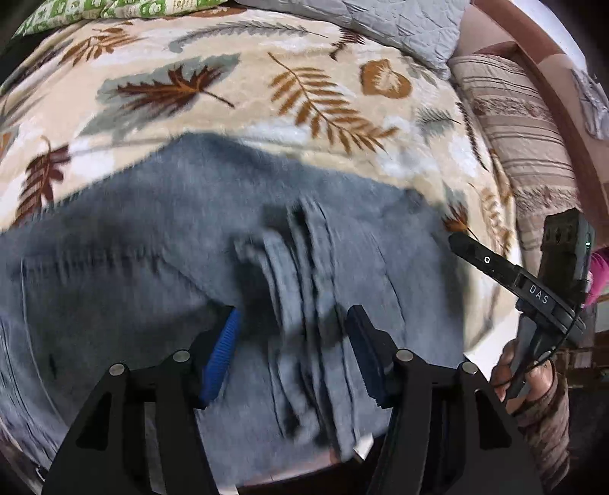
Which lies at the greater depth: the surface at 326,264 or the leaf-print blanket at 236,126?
the leaf-print blanket at 236,126
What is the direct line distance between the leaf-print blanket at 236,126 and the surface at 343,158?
10.2 centimeters
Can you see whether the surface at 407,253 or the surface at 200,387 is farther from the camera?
the surface at 407,253
